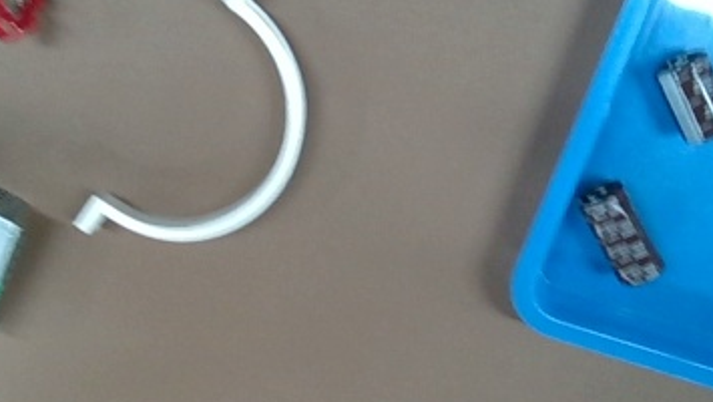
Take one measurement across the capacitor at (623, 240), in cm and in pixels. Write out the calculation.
Physical size ≈ 6.5 cm
Edge pixels: (595, 187), (645, 281)
Size in pixels = √((645 − 595)² + (281 − 187)²) = 106 px
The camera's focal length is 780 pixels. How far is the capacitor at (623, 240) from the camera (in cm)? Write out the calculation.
Depth = focal length × physical size ÷ size in pixels = 780 × 6.5 ÷ 106 = 47.8 cm
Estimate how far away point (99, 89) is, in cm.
49.6
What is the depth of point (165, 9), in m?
0.48
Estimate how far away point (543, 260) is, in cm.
47.0
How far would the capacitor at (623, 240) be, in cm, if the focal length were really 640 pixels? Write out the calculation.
Depth = focal length × physical size ÷ size in pixels = 640 × 6.5 ÷ 106 = 39.2 cm
